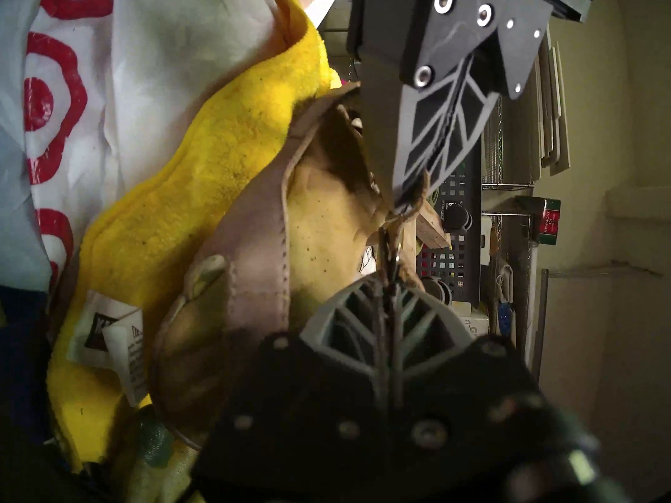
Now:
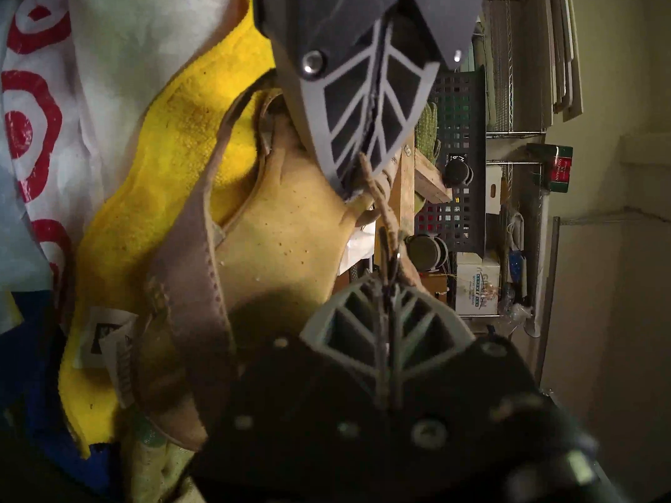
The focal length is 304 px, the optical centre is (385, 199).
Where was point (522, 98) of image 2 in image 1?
[511, 152]
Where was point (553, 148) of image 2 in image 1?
[541, 200]
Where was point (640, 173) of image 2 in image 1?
[626, 227]
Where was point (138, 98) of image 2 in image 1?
[168, 102]
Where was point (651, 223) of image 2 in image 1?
[638, 276]
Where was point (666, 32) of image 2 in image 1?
[652, 90]
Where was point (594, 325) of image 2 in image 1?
[583, 380]
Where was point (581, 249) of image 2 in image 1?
[570, 303]
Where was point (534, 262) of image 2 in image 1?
[523, 315]
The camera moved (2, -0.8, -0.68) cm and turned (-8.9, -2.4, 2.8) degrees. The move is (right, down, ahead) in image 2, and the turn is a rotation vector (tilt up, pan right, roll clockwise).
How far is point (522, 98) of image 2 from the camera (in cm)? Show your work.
Match in image 1: (511, 152)
Lens distortion: small
Without the rotation = (511, 152) rotated by (8.9, 2.4, -2.8) degrees = (528, 94)
Disparity in x = 528 - 522 = 6 px, too small to triangulate
Depth by eye ≈ 222.5 cm
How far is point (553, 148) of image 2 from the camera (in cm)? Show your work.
Match in image 1: (541, 200)
Lens distortion: small
Without the rotation = (541, 200) rotated by (8.9, 2.4, -2.8) degrees = (558, 144)
Disparity in x = 558 - 553 = 5 px, too small to triangulate
Depth by eye ≈ 201.1 cm
